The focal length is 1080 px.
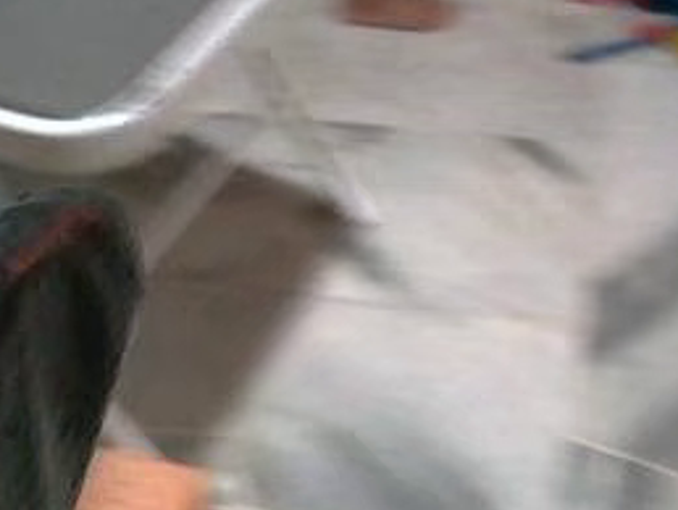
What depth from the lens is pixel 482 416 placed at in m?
1.061

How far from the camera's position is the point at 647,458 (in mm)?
1018

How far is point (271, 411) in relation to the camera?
3.525ft

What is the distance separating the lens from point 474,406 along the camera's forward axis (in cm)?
107.2

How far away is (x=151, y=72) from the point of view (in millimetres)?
829

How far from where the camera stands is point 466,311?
116.0 centimetres

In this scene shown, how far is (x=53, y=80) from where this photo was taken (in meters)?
0.835

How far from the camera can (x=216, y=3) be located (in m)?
0.884

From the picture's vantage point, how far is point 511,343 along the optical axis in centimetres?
112.4
